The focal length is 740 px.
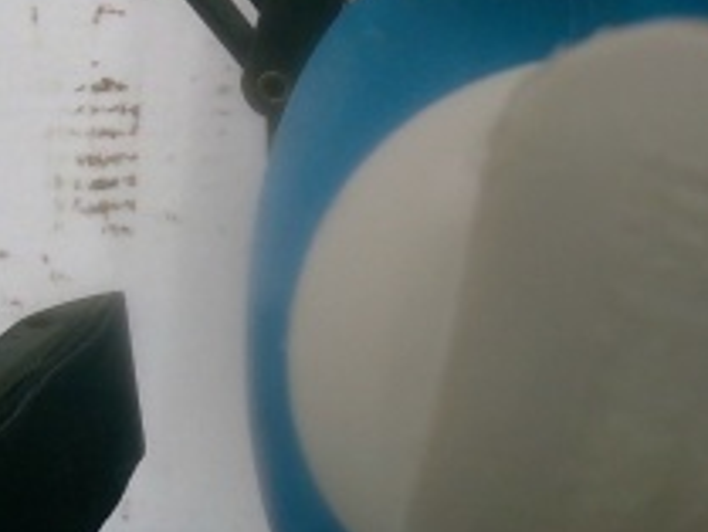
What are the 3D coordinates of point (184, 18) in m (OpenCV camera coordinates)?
(-0.077, -0.113, 0.346)

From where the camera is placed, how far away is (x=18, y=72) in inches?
13.94

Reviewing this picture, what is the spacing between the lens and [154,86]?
0.35 metres

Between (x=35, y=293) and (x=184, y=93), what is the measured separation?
11.8cm

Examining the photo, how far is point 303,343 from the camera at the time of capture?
7.8cm

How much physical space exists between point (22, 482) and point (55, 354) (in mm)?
14

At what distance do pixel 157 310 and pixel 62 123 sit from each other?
0.10 metres

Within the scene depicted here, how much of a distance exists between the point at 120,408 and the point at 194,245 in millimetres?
260

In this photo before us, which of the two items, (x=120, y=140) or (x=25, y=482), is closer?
(x=25, y=482)

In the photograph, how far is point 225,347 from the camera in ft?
1.14

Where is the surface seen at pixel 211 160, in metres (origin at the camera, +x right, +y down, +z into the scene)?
(-0.065, -0.048, 0.346)

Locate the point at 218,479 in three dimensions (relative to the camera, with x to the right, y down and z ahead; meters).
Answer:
(-0.064, 0.102, 0.348)

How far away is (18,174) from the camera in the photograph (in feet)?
1.17

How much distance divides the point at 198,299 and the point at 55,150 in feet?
0.32

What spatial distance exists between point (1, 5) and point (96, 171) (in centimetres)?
8.9

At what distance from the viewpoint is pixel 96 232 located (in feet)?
1.15

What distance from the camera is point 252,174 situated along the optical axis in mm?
344

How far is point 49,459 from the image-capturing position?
0.08 meters

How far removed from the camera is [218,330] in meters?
0.35
